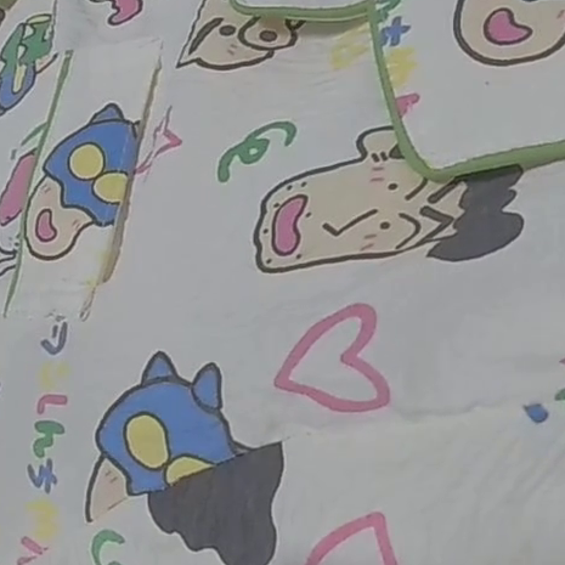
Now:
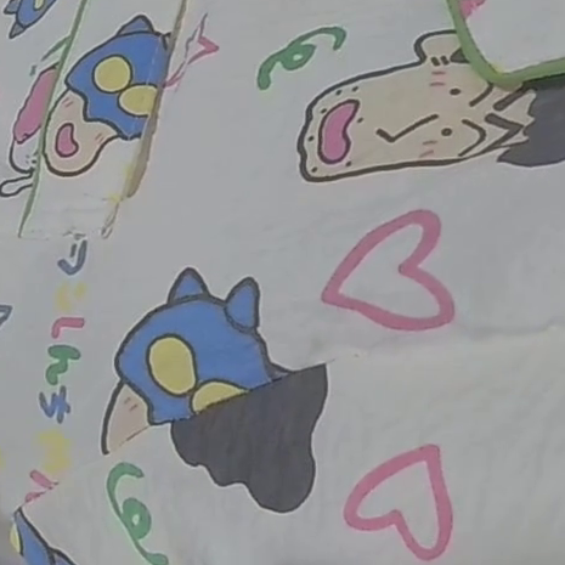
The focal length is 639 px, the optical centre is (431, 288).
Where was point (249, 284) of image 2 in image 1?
[212, 369]
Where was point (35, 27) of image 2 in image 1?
[14, 110]
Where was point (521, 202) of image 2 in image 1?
[449, 293]
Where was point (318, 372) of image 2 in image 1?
[275, 449]
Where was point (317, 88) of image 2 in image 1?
[271, 182]
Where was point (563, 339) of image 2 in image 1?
[486, 419]
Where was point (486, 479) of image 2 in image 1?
[427, 542]
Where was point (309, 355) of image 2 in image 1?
[266, 434]
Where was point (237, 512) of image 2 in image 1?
out of view
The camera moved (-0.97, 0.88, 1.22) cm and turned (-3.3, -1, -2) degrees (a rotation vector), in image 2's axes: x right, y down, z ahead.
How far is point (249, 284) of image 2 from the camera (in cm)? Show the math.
In image 1: (212, 369)
Lens distortion: too large to triangulate
Estimated depth ≈ 12.6 cm
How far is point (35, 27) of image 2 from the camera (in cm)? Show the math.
In image 1: (14, 110)
Lens distortion: too large to triangulate
Estimated depth ≈ 18.9 cm
